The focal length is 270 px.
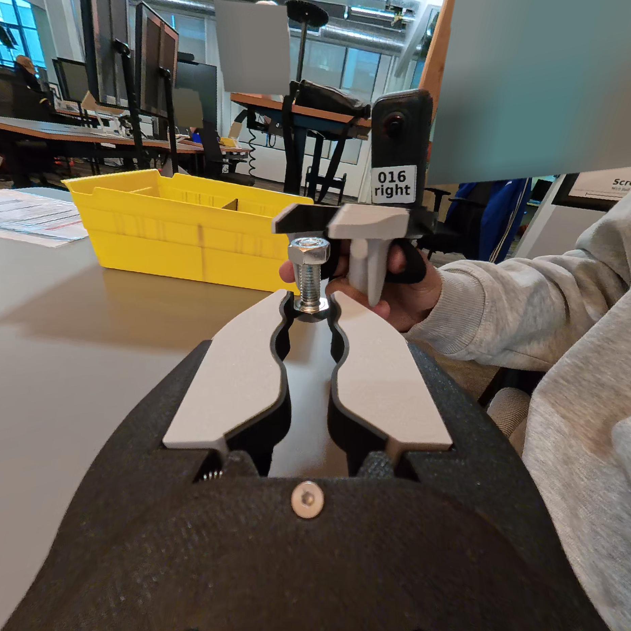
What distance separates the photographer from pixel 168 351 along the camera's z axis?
0.248 meters

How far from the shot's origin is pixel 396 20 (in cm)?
399.3

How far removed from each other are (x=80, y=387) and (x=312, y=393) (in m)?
0.177

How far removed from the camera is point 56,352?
224 millimetres

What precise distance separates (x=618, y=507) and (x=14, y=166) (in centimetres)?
287.6

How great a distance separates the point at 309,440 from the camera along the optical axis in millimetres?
198

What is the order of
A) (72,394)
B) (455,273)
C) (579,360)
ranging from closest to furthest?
(72,394)
(579,360)
(455,273)

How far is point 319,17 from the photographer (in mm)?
2373

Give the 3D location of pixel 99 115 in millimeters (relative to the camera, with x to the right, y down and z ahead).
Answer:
(-2222, -2055, 2775)

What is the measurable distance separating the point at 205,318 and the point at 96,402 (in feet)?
0.419

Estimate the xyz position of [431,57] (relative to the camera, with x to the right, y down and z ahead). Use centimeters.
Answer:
(88.5, -196.9, 208.4)

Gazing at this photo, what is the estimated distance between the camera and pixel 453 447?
63 mm

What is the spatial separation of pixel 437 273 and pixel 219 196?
41.3 centimetres

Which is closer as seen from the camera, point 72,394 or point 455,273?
point 72,394

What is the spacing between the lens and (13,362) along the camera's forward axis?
8.23 inches

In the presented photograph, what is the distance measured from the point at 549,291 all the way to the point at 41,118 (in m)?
4.325

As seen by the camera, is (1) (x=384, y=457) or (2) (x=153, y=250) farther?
(2) (x=153, y=250)

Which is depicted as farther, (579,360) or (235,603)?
(579,360)

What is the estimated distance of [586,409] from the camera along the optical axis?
19.9 centimetres

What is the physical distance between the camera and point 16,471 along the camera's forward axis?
0.150 metres

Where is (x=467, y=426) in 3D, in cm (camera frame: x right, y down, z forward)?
(3.7, 2.7, 6.7)

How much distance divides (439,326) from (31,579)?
0.979 ft

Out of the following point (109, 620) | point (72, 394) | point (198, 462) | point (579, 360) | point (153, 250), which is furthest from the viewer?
point (153, 250)
